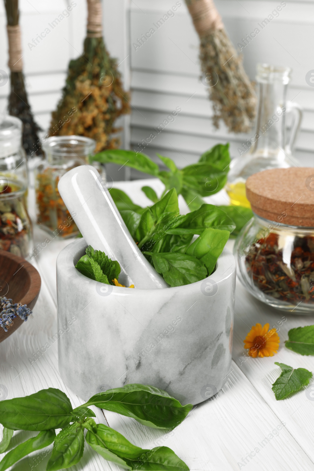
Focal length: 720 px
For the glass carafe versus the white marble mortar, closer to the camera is the white marble mortar.
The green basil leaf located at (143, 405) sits 47.9 cm from the camera.
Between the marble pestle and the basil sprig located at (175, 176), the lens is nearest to the marble pestle.
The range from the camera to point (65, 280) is 50.0 cm.
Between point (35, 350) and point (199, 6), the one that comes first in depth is point (35, 350).
